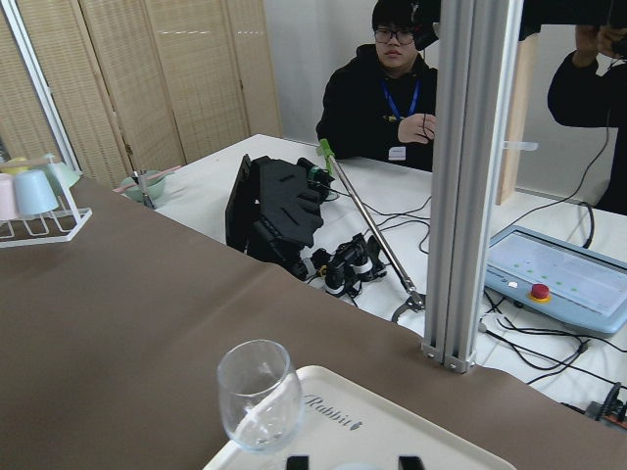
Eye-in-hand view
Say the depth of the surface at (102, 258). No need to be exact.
Approximately 37 inches.
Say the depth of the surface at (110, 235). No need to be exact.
Approximately 40 inches.
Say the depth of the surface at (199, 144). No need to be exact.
Approximately 91 inches.
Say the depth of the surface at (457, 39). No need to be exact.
Approximately 16 inches.
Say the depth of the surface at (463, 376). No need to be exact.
Approximately 23 inches.
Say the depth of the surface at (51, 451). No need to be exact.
Approximately 22 inches.
